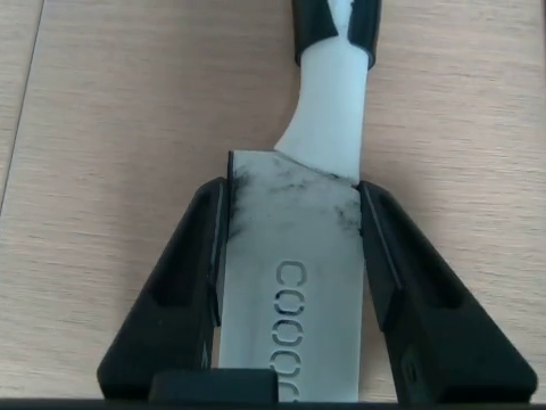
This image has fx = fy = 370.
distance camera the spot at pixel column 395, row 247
About 95 millimetres from the camera.
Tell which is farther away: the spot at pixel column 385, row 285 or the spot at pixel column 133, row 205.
My answer is the spot at pixel column 133, row 205.
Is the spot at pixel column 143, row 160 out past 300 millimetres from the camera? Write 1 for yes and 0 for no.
0
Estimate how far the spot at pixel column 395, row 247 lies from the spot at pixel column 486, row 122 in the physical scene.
~93 millimetres
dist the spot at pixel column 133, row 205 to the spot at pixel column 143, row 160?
I'd say 19 millimetres.
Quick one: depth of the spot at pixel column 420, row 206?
Somewhere near 149 millimetres.
